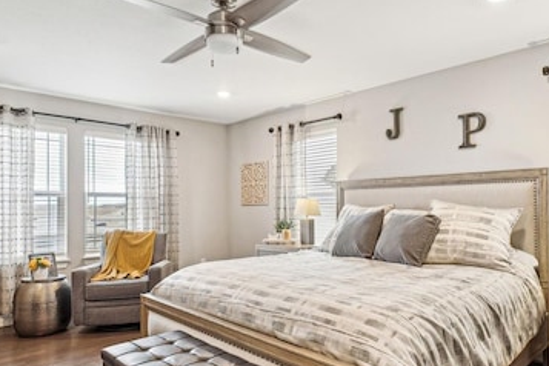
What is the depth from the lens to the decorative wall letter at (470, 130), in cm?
366.6
